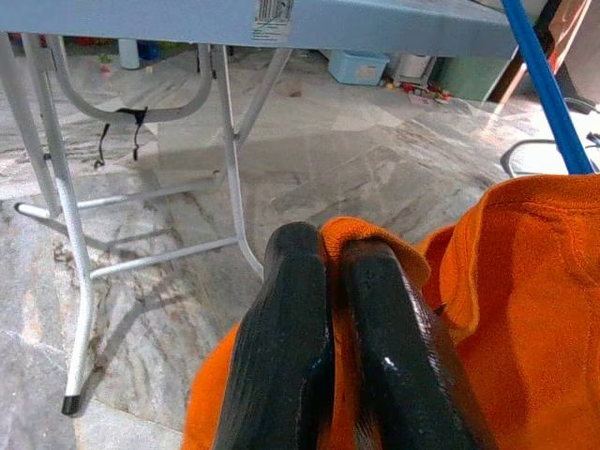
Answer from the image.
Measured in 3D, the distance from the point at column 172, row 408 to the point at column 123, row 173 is 0.755 meters.
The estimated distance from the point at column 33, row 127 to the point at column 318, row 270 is 0.689 meters.
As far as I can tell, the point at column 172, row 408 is 0.741 meters from the camera.
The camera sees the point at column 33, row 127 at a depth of 0.589 meters.
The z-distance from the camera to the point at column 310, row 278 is 0.069 meters.
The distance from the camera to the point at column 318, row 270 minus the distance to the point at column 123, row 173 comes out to -1.118 meters.
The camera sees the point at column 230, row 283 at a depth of 0.978 meters.
